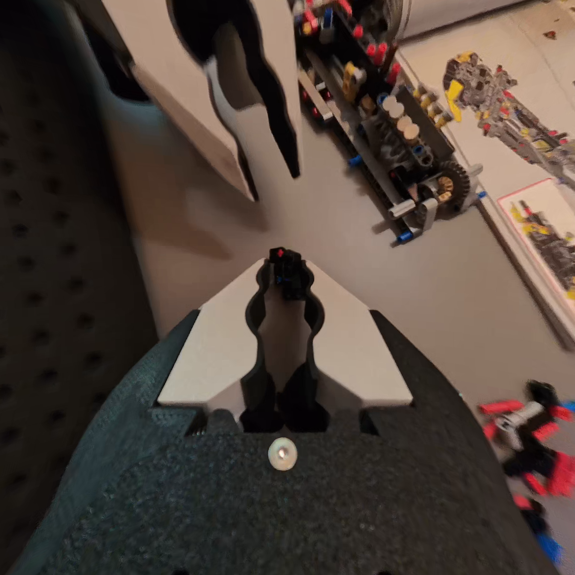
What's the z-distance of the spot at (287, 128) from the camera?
11.7 centimetres
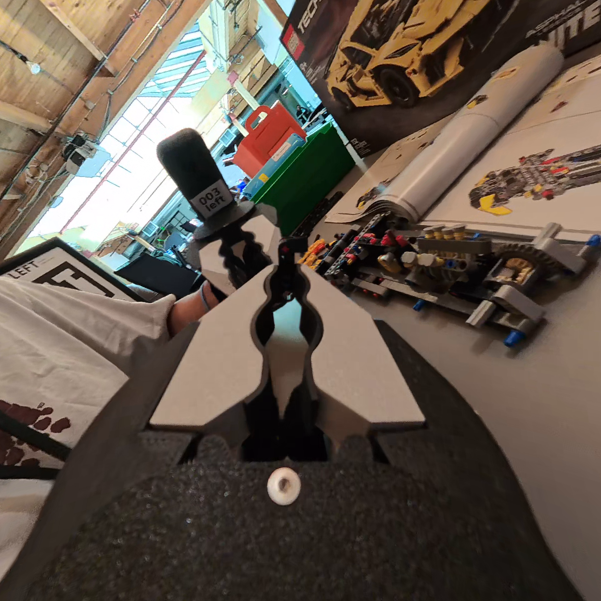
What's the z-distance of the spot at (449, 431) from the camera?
6.4 centimetres
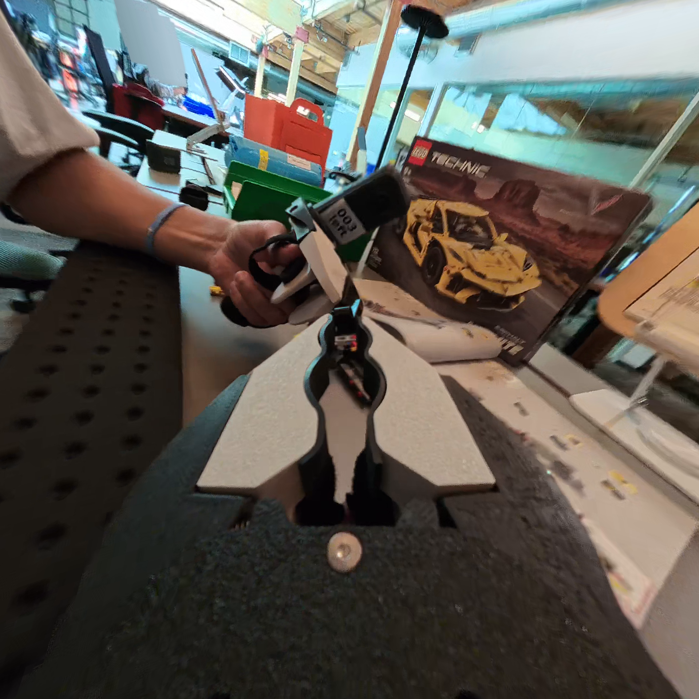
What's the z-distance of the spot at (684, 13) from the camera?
261.9 centimetres
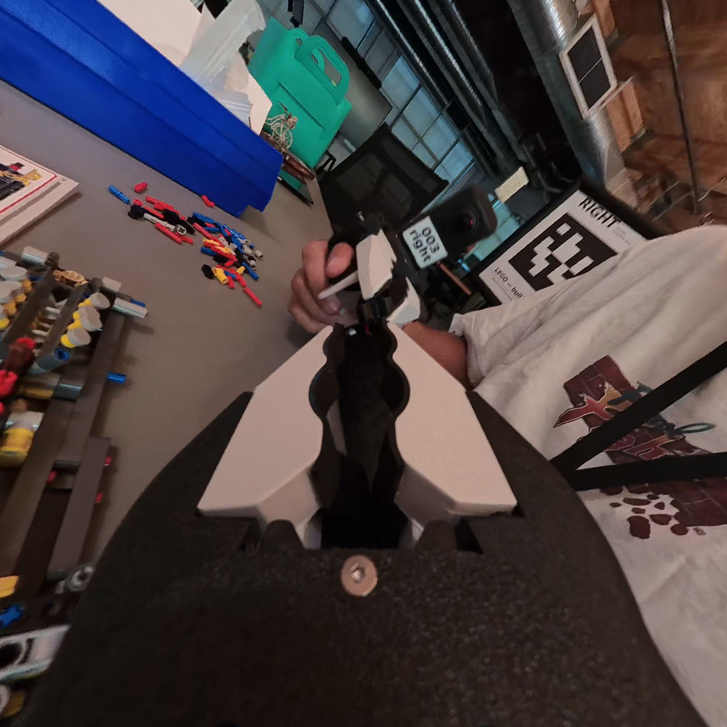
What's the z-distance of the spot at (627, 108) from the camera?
360.6 centimetres
